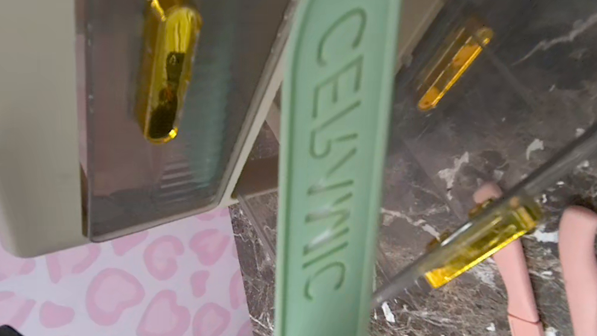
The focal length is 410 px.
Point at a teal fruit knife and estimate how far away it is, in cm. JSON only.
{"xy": [341, 46], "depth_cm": 6.2}
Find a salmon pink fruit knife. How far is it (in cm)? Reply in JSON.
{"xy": [578, 222], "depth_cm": 22.4}
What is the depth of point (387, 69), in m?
0.06
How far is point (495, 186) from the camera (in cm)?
25.8
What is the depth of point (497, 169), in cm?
26.1
